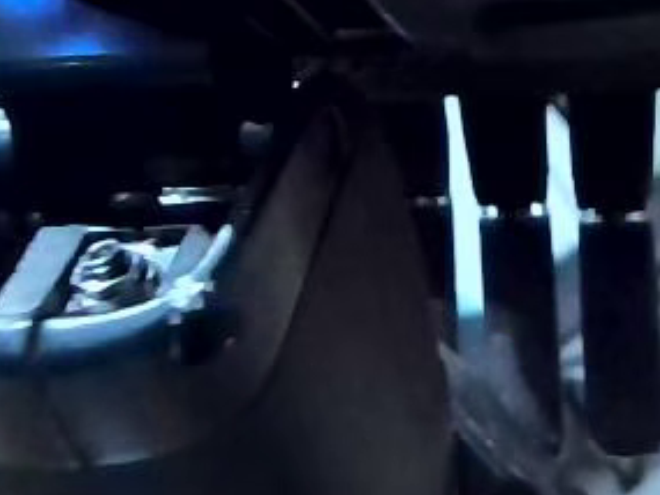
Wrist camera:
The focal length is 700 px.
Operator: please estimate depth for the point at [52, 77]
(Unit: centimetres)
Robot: 6.9 centimetres.
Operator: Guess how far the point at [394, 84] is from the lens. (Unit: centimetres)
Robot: 8.6 centimetres.
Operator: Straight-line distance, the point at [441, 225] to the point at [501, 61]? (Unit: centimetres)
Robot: 5.5 centimetres.
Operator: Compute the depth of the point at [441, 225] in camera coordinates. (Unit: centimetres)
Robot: 12.3 centimetres.
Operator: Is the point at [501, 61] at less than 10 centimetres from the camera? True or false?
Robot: True.
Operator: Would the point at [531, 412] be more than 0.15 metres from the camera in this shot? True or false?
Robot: False.
